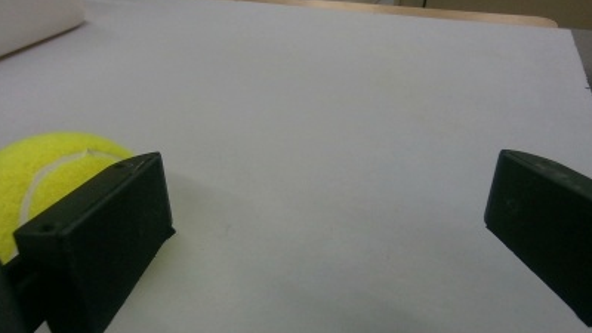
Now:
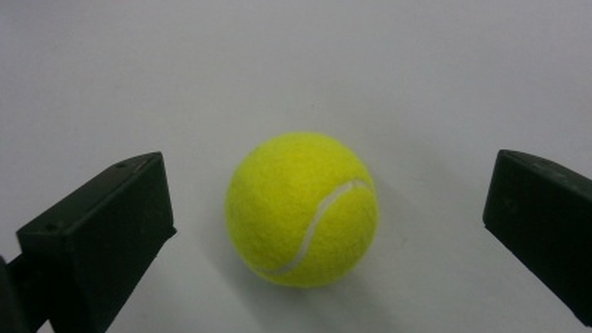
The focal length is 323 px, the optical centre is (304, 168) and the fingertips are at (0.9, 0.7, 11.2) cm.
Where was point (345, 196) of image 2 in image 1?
[73, 162]
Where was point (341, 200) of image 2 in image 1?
[65, 166]
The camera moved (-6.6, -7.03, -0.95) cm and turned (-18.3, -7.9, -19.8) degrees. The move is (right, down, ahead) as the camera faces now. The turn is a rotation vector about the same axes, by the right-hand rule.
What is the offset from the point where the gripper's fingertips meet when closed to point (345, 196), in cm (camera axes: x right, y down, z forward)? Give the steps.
Match in image 1: (73, 162)
Lens distortion: small
With the camera's turn undone = (73, 162) rotated by (18.3, 7.9, 19.8) degrees = (149, -12)
Parallax in y = -12 − 196 = -208 px
Pixels from centre = -12 − 168 = -180 px
Depth = (focal length × move down − pixels from centre × move ahead) ÷ parallax = (323 × (-7.03) − (-180) × (-0.95)) ÷ (-208) = (-2270.69 − 171) ÷ (-208) = -2441.69 ÷ (-208) = 11.7 cm
Right of the camera = (x − centre x) × depth ÷ focal length = (345 − 304) × 11.7 ÷ 323 = 1.5 cm
Down from the camera = (y − centre y) × depth ÷ focal length = (196 − 168) × 11.7 ÷ 323 = 1.0 cm
Offset = (right, down, depth) − fingertips = (1.5, 1.0, 11.7) − (0.9, 0.7, 11.2) = (0.6, 0.3, 0.5) cm
Would the fingertips close on that exact spot? yes
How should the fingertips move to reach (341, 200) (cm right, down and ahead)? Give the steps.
Match in image 1: (65, 166)
Lens distortion: small
With the camera's turn undone = (65, 166) rotated by (18.3, 7.9, 19.8) degrees = (142, -10)
Parallax in y = -10 − 200 = -210 px
Pixels from centre = -10 − 168 = -178 px
Depth = (focal length × move down − pixels from centre × move ahead) ÷ parallax = (323 × (-7.03) − (-178) × (-0.95)) ÷ (-210) = (-2270.69 − 169.1) ÷ (-210) = -2439.79 ÷ (-210) = 11.6 cm
Right of the camera = (x − centre x) × depth ÷ focal length = (341 − 304) × 11.6 ÷ 323 = 1.3 cm
Down from the camera = (y − centre y) × depth ÷ focal length = (200 − 168) × 11.6 ÷ 323 = 1.1 cm
Offset = (right, down, depth) − fingertips = (1.3, 1.1, 11.6) − (0.9, 0.7, 11.2) = (0.4, 0.4, 0.4) cm
Would the fingertips close on that exact spot? yes
